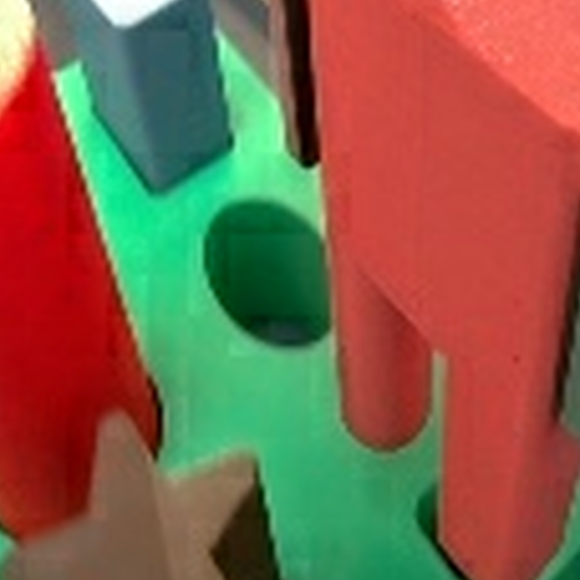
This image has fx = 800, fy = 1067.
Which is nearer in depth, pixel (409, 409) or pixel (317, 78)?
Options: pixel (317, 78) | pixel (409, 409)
pixel (317, 78)
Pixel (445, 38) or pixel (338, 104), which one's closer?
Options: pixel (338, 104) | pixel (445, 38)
pixel (445, 38)
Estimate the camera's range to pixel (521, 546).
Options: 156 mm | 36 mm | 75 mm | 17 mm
156 mm
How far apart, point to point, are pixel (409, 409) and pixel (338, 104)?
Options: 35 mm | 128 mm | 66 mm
66 mm
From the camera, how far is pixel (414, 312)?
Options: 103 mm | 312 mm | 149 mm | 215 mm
149 mm
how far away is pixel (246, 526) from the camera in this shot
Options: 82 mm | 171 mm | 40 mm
171 mm
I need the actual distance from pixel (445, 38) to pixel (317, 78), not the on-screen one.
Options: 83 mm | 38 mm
38 mm
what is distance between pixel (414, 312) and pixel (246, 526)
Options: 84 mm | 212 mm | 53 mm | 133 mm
53 mm
